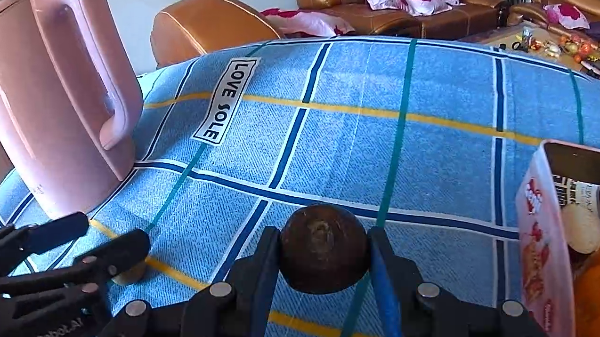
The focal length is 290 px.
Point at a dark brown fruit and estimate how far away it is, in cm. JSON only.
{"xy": [324, 242], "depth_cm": 10.5}
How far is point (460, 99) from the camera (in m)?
0.203
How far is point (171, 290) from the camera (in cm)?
14.7
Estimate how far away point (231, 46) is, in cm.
84.4
